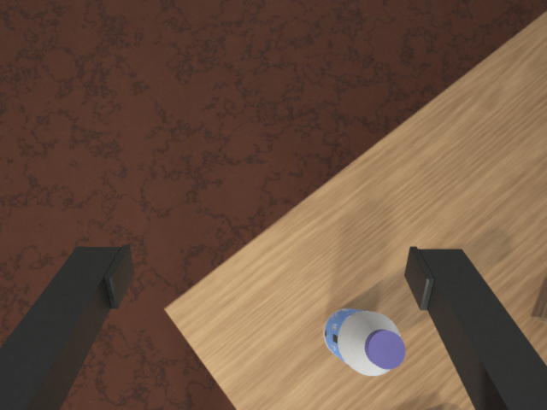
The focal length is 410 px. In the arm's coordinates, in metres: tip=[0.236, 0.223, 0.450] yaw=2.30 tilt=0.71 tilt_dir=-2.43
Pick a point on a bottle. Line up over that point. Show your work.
Bottle: at (364, 341)
Spot straight below the gripper: (264, 287)
Gap right in the picture ≈ 0.086 m
Gap up in the picture ≈ -0.048 m
Picture right, in the arm's axes = (cos(yaw), sin(yaw)) = (cos(2.30), sin(2.30)) = (-0.666, 0.746)
Picture up, in the arm's axes = (-sin(yaw), cos(yaw)) = (-0.746, -0.666)
Move = gap right · picture right + gap up · picture up = 0.086 · (-0.666, 0.746) + (-0.048) · (-0.746, -0.666) = (-0.021, 0.096) m
New position = tip + move = (0.236, 0.223) + (-0.021, 0.096) = (0.215, 0.319) m
Distance to move = √((-0.021)² + 0.096²) = 0.098 m
Lined up before moving (within 0.02 m)? 0.098 ≥ 0.02, so no
